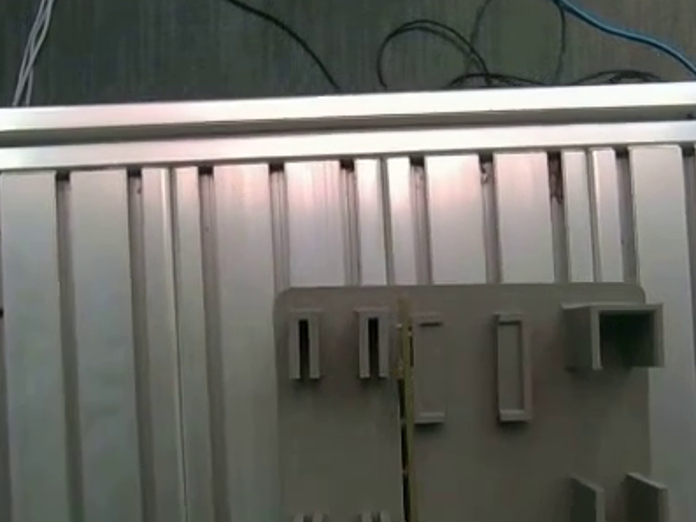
Tell me how far into the scene the table located at (76, 416) sits, measured from the camera.
15.1 inches
Answer this for the image: the fixture plate located at (549, 451) closer to the camera than the spot at pixel (269, 16)? Write 1 for yes and 0 for no.
1
Report the depth value at the spot at pixel (526, 55).
50.3 inches
Which lies at a shorter distance from the camera: the spot at pixel (195, 281) or the spot at pixel (665, 11)?
the spot at pixel (195, 281)
Which lies at the greater depth: the spot at pixel (297, 46) or the spot at pixel (358, 487)?
the spot at pixel (297, 46)
I'd like to know the distance between the table located at (76, 416) and the spot at pixel (358, 487).
6.4 inches
Work out how far the spot at pixel (605, 186) is from the camera's viewpoint.
15.8 inches
